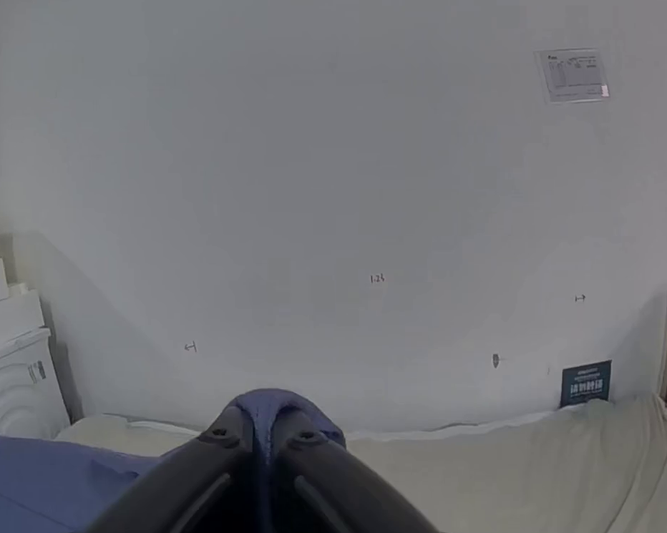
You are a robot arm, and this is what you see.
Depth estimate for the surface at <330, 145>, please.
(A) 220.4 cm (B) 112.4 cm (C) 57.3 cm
(B)

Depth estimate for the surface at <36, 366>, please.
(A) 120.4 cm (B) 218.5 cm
(A)

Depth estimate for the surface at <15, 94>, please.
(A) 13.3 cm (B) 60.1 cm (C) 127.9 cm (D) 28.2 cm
(C)

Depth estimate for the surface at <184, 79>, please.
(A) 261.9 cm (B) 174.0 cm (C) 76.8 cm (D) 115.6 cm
(D)

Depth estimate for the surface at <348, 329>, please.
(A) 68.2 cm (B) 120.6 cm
(B)

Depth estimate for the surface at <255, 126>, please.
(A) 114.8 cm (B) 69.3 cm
(A)

